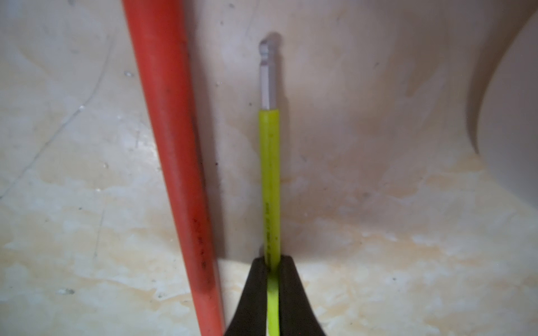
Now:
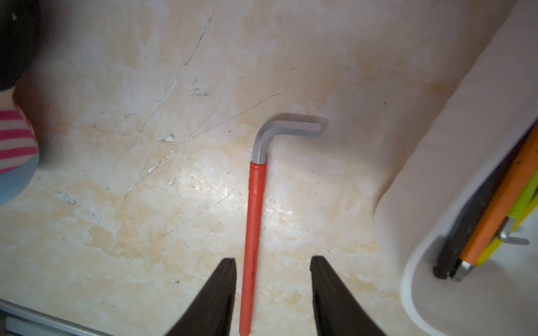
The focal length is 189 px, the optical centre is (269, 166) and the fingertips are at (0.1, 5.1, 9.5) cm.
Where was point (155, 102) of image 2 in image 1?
out of view
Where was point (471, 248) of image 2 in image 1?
out of view
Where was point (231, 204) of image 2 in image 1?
[118, 112]
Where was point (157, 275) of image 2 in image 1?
[23, 286]
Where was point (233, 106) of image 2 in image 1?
out of view
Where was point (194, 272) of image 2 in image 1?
[96, 272]
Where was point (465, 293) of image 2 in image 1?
out of view
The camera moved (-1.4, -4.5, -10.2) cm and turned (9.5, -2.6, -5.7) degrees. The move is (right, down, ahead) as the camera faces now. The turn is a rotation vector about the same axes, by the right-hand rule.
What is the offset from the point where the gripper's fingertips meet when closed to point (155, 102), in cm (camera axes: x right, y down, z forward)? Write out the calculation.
In image 1: out of view, so can't triangulate
Depth by eye ≈ 15.2 cm
Right of the camera ≈ -9.2 cm
Down from the camera ≈ -4.8 cm
From the fingertips = (right, down, depth) - fingertips = (-9.2, -4.8, 15.2) - (0.1, 5.1, 9.5) = (-9.3, -9.9, 5.7) cm
Would closing now pinch that exact spot? no
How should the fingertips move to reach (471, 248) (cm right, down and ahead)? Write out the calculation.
In image 1: out of view, so can't triangulate
Depth by eye ≈ 16.2 cm
Right of the camera ≈ 17.4 cm
Down from the camera ≈ 6.6 cm
From the fingertips = (right, down, depth) - fingertips = (17.4, 6.6, 16.2) - (0.1, 5.1, 9.5) = (17.3, 1.5, 6.7) cm
Would closing now pinch that exact spot? no
